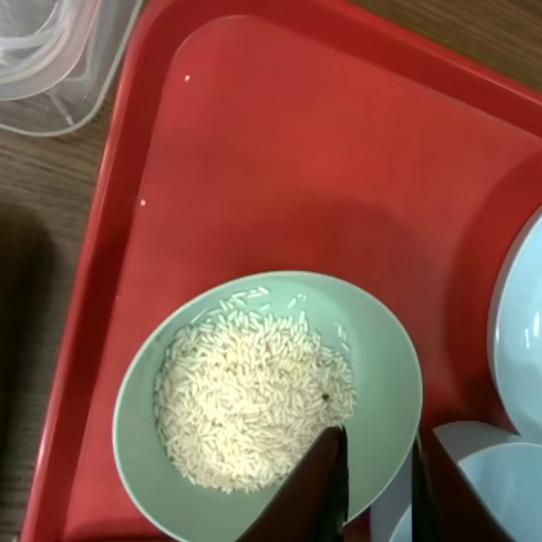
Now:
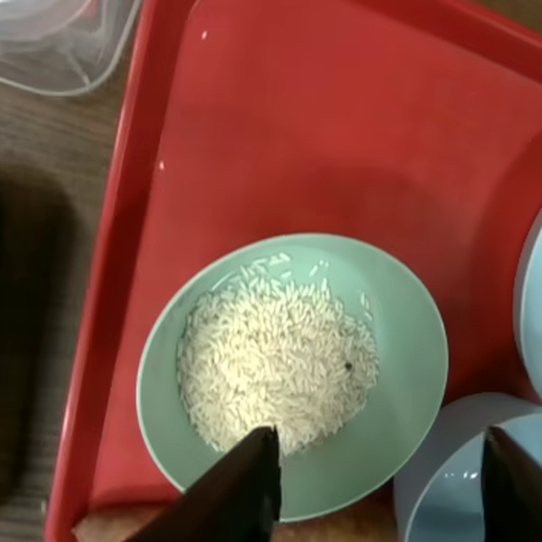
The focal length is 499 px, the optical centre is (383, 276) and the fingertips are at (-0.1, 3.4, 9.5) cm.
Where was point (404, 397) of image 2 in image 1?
[380, 427]
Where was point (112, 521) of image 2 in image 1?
out of view
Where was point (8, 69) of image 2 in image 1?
out of view
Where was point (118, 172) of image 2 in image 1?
[100, 208]
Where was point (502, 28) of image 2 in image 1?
[475, 73]
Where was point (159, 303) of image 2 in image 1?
[138, 339]
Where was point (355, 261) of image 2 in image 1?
[333, 295]
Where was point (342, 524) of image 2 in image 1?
out of view
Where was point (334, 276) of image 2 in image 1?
[312, 308]
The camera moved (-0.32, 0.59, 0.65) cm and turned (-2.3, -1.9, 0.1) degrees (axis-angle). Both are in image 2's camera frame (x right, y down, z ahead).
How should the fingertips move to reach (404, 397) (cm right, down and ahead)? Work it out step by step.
In image 1: (380, 427)
Lens distortion: small
Without the rotation = (380, 427) rotated by (2.3, 1.9, -0.1) degrees = (397, 405)
Parallax in y = 405 − 397 = 8 px, too small to triangulate
Estimated depth ≈ 22.8 cm
Right of the camera = (x − centre x) × depth / focal length = (404 − 383) × 22.8 / 499 = 1.0 cm
Down from the camera = (y − centre y) × depth / focal length = (397 − 276) × 22.8 / 499 = 5.5 cm
Offset = (right, down, depth) − fingertips = (1.0, 5.5, 22.8) − (-0.1, 3.4, 9.5) = (1.1, 2.1, 13.3) cm
Is that point where the fingertips would close? no
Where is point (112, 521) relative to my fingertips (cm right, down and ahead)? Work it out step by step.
In image 1: out of view, so can't triangulate
Estimated depth ≈ 21.4 cm
Right of the camera ≈ -11.8 cm
Down from the camera ≈ 10.6 cm
Offset = (right, down, depth) − fingertips = (-11.8, 10.6, 21.4) − (-0.1, 3.4, 9.5) = (-11.7, 7.2, 11.9) cm
Is that point where the fingertips would close? no
